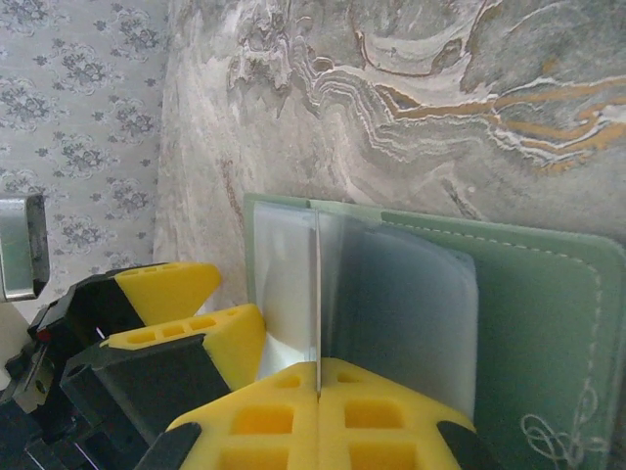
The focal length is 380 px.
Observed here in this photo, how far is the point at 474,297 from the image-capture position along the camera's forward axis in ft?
0.277

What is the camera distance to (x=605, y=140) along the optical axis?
0.065 meters

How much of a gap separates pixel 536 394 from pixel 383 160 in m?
0.072

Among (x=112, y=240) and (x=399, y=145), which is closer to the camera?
(x=399, y=145)

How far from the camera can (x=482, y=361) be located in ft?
0.280

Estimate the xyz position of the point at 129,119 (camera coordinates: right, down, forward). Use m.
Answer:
(-0.268, -0.167, 0.550)

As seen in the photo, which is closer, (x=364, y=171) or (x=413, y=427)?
(x=413, y=427)

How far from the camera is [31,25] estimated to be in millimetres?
467

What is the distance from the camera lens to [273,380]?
0.080m

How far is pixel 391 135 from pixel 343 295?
5.4 cm

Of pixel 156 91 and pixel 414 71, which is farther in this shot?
pixel 156 91

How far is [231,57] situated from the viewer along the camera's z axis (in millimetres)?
251

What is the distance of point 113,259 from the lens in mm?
602

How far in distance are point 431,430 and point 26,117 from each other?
2.011ft

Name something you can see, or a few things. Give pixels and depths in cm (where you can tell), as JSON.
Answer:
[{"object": "holder", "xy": [533, 294], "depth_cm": 7.5}, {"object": "thin pale sheet", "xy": [318, 294]}]

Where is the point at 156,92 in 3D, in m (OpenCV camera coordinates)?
(-0.230, -0.209, 0.556)

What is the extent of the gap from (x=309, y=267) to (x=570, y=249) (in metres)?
0.085

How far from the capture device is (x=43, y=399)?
0.471 ft
